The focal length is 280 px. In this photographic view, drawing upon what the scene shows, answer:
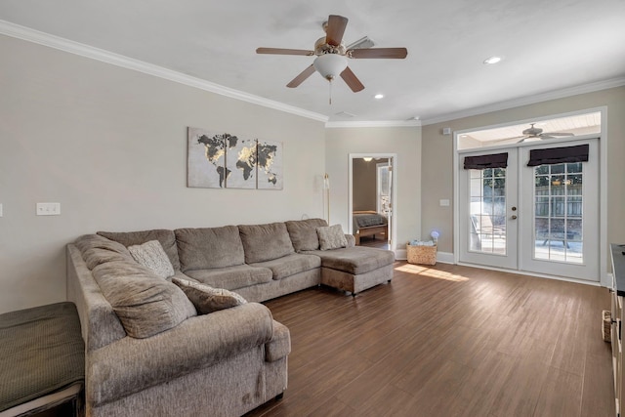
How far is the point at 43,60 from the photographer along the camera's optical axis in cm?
275

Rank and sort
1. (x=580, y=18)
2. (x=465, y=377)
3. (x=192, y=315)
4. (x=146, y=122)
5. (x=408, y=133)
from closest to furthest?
(x=192, y=315)
(x=465, y=377)
(x=580, y=18)
(x=146, y=122)
(x=408, y=133)

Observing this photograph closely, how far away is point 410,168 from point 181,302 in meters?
5.25

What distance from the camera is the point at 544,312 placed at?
3.11m

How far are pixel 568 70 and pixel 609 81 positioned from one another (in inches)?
34.2

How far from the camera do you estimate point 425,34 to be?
8.95 feet

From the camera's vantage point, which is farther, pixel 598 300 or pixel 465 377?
pixel 598 300

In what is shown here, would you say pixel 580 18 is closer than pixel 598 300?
Yes

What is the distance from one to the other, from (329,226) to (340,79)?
2479 millimetres

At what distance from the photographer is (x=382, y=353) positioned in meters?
2.33

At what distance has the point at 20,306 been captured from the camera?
2668mm

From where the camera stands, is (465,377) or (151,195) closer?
(465,377)

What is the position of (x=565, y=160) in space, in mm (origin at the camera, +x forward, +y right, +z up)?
(4219, 3766, 711)

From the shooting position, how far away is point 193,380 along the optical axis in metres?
1.42

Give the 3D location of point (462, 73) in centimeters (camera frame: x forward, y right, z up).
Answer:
(359, 190, 170)

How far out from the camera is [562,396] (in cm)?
180

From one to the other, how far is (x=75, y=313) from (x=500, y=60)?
480 centimetres

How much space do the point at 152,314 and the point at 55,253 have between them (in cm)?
232

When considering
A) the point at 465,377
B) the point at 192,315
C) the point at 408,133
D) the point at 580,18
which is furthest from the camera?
the point at 408,133

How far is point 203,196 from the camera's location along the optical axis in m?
3.83

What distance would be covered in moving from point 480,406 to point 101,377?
203 centimetres

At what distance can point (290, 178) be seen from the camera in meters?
4.84

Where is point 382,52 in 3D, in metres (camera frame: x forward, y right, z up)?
(2.31, 0.57, 1.27)
